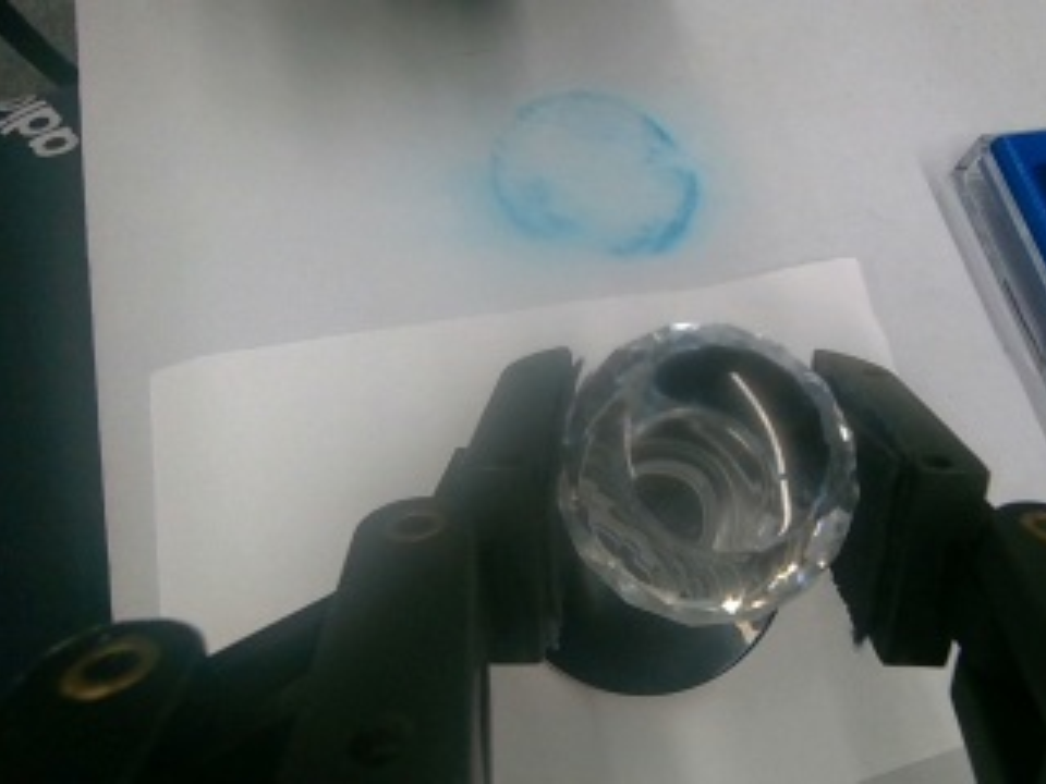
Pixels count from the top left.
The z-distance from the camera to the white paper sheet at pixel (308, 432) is 13.6 centimetres.
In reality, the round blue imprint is 4.8 centimetres wide.
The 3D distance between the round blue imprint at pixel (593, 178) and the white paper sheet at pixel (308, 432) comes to 8.4 centimetres.
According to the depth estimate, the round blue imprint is 16.6 centimetres from the camera.
